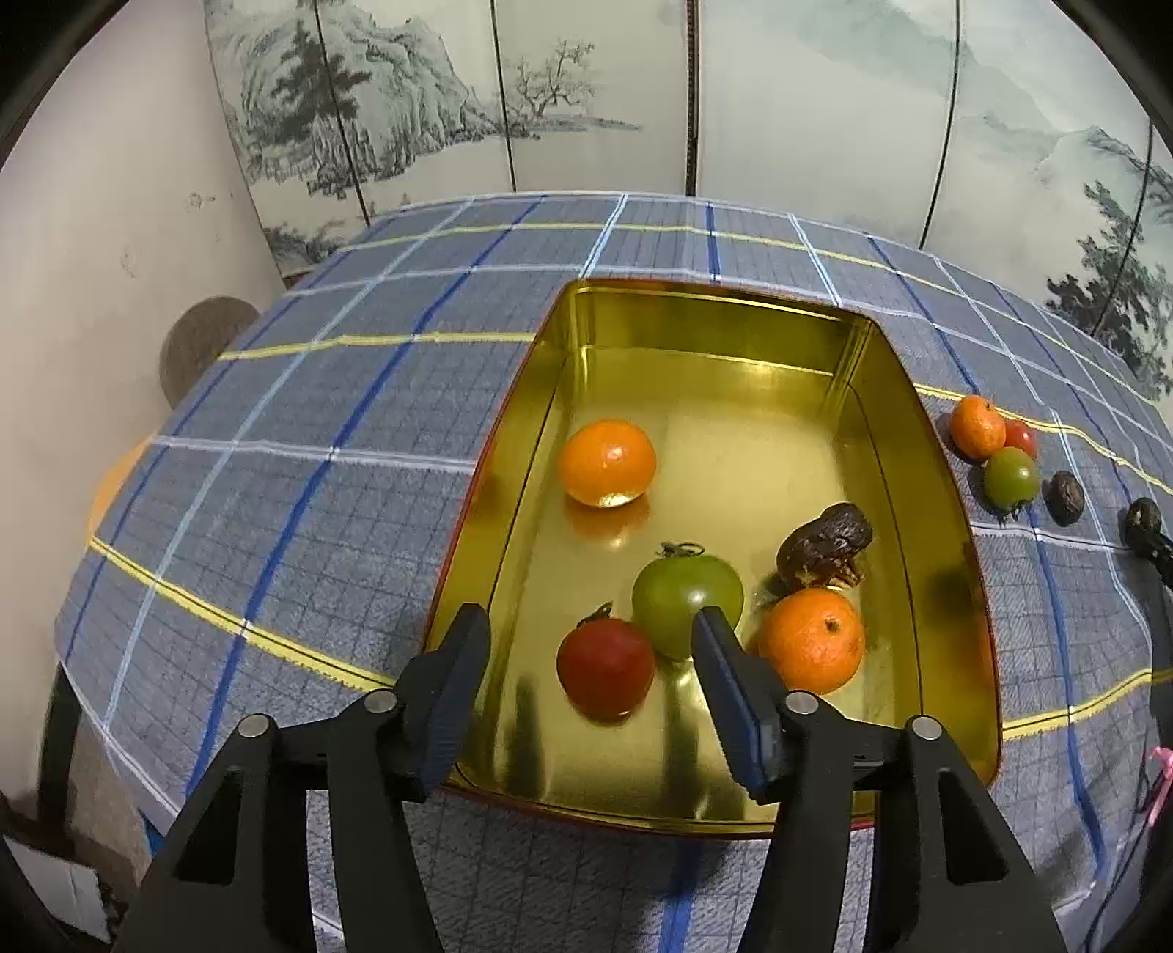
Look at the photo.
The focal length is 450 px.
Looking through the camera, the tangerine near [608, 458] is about 17.1 centimetres away.
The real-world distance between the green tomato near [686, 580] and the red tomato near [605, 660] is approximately 3.5 centimetres.
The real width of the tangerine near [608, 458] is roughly 3.8 centimetres.
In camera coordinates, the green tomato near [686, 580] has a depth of 13.6 centimetres.
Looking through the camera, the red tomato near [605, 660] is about 12.6 centimetres away.
